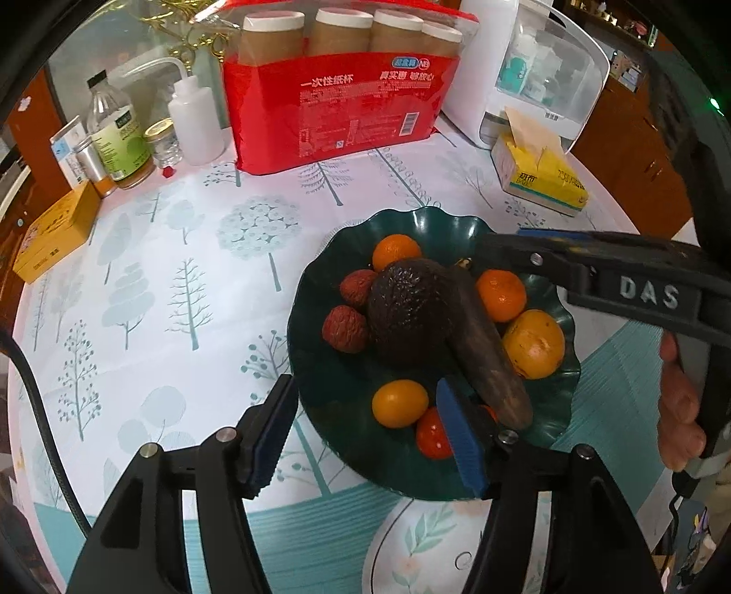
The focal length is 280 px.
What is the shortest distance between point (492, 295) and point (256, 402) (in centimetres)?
18.9

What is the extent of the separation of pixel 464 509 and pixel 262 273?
0.811ft

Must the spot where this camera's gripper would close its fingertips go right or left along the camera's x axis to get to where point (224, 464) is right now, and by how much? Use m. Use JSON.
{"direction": "left", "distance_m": 0.038}

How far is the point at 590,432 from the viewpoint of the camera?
0.605 feet

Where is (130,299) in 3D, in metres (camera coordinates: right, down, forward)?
(-0.226, -0.010, 0.203)

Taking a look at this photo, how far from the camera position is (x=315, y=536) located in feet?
0.466

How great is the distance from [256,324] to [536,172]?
14.20 inches

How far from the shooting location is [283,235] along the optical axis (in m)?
0.248

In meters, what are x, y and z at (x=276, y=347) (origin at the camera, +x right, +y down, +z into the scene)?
(-0.065, 0.028, 0.200)

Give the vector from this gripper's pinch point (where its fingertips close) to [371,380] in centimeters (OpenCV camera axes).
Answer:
(0.6, 1.5, 6.1)

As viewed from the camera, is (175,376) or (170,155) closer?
(175,376)

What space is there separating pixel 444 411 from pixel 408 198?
24.1 cm

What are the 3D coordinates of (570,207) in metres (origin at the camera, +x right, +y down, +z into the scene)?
(0.295, -0.146, 0.303)

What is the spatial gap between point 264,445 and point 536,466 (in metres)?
0.084

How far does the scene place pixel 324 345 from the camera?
189 millimetres

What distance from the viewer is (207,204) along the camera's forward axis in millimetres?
262

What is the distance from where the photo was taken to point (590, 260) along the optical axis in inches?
2.56

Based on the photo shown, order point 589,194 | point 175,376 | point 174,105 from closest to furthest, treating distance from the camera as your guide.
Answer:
point 175,376 < point 174,105 < point 589,194

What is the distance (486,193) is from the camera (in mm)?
308

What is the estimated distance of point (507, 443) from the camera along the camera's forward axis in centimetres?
7.2

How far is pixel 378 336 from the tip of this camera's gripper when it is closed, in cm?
4.5

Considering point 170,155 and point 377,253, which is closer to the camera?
point 377,253

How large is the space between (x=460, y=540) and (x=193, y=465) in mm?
190

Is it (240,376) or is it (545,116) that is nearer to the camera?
(240,376)

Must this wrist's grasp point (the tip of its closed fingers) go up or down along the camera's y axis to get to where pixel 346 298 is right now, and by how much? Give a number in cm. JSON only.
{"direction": "up", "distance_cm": 4.3}

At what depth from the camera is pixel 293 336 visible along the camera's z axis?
0.179 metres

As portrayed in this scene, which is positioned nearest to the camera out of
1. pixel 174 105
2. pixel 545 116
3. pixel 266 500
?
pixel 266 500
